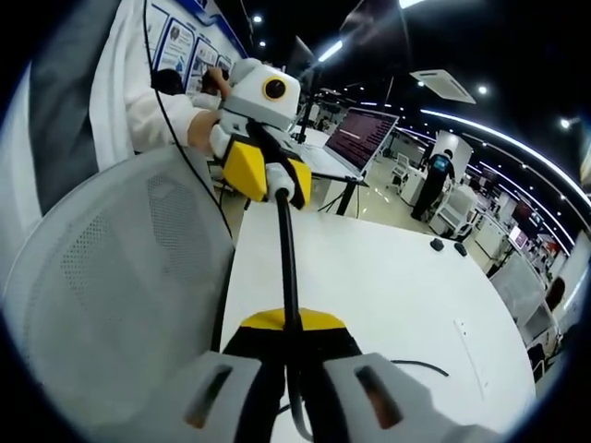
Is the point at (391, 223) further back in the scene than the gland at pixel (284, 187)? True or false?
True

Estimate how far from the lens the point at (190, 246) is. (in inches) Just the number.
10.5

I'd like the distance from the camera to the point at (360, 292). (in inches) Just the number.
15.5

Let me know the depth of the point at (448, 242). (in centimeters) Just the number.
80.8

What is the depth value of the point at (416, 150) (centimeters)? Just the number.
457.6

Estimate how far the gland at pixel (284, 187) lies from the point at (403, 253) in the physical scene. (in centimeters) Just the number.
59.6

